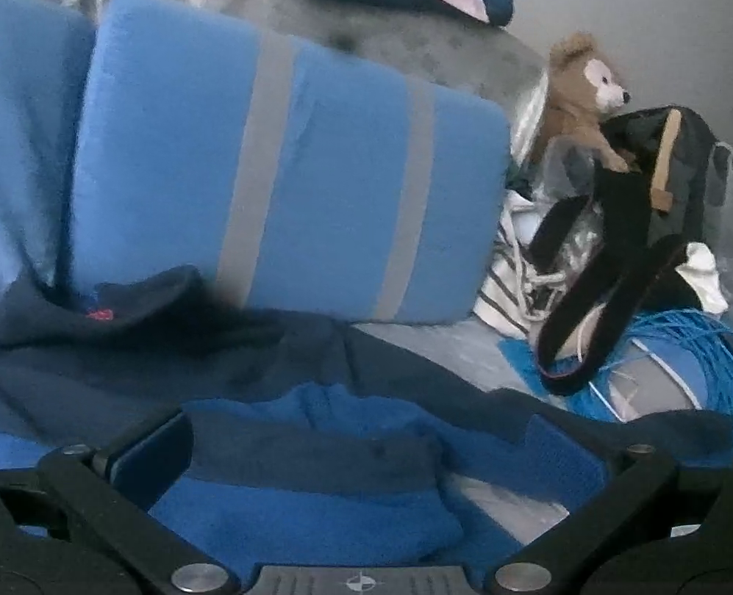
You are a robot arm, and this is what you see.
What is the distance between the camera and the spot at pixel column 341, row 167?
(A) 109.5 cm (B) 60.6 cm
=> B
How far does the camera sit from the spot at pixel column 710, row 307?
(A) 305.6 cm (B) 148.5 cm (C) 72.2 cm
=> C
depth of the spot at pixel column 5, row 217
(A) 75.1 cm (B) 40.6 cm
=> B
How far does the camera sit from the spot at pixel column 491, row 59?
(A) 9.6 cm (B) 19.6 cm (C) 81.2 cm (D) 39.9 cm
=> C
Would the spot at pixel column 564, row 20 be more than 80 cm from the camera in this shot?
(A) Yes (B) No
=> A
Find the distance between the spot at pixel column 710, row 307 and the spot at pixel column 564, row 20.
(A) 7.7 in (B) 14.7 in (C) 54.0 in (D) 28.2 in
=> D
